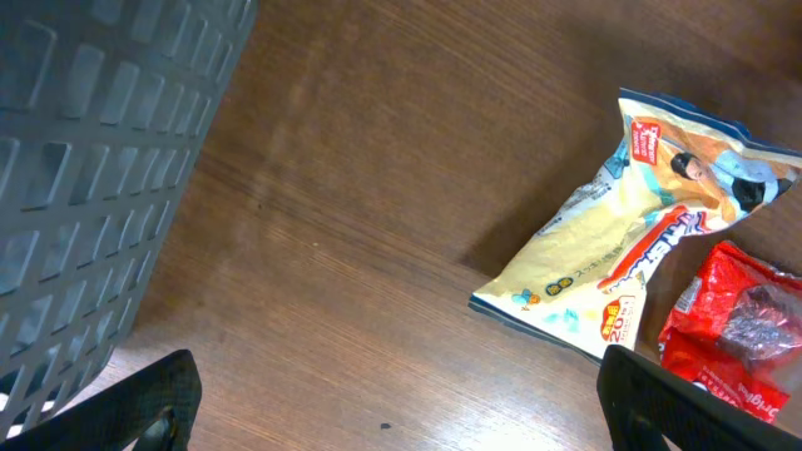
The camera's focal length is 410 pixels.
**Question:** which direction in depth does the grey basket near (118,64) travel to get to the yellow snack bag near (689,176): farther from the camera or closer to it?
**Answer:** farther

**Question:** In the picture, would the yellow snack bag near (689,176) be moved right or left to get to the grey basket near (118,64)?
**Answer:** left

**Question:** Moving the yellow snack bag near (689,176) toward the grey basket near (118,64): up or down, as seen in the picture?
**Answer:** up

